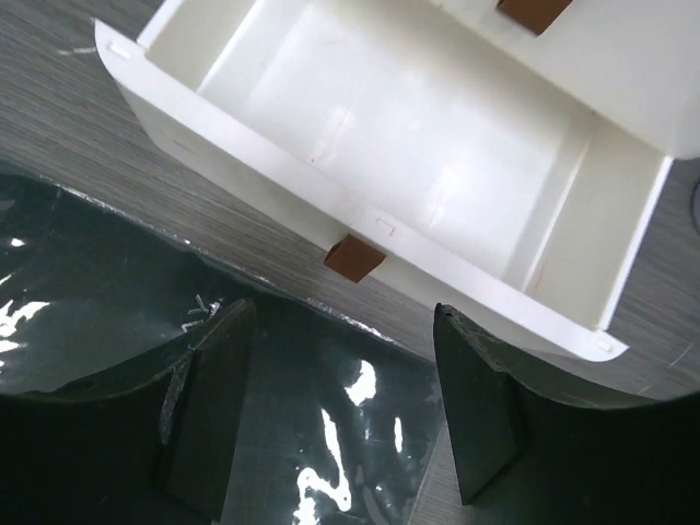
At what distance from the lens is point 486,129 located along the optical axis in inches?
10.77

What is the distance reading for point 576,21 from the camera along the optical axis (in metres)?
0.168

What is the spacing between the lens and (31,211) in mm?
213

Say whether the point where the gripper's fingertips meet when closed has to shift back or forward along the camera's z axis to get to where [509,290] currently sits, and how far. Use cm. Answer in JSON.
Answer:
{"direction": "forward", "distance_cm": 4.4}

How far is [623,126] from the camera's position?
0.210m

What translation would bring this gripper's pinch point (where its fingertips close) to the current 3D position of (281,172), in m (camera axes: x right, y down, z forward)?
(-0.025, -0.054, 0.023)

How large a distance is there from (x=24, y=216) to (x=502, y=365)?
0.235 metres

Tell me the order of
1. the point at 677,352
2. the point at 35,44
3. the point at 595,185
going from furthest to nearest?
the point at 677,352, the point at 595,185, the point at 35,44

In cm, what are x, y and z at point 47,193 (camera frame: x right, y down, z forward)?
(-15.5, -3.5, 21.6)

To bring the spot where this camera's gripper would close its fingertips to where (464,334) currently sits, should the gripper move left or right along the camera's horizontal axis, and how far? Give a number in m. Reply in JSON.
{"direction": "right", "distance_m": 0.032}

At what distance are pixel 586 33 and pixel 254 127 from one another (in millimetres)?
168

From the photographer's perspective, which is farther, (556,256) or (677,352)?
(677,352)

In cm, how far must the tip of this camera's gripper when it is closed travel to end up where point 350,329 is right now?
10.2

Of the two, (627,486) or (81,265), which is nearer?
(627,486)

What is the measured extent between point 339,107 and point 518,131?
119 millimetres

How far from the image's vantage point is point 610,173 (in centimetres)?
25.4

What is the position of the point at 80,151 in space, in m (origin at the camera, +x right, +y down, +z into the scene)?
(-0.143, -0.058, 0.223)

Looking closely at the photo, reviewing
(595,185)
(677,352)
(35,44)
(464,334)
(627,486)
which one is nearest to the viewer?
(627,486)

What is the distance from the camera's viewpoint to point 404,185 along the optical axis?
26.3 centimetres

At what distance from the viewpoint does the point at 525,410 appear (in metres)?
0.072

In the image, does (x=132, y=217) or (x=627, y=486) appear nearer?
(x=627, y=486)

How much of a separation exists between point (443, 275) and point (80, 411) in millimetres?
152

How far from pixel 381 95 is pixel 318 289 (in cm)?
12.3

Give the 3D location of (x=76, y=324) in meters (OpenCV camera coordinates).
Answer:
(-0.138, 0.031, 0.213)

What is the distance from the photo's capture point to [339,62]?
0.255 metres

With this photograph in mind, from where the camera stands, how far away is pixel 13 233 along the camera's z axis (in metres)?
0.210
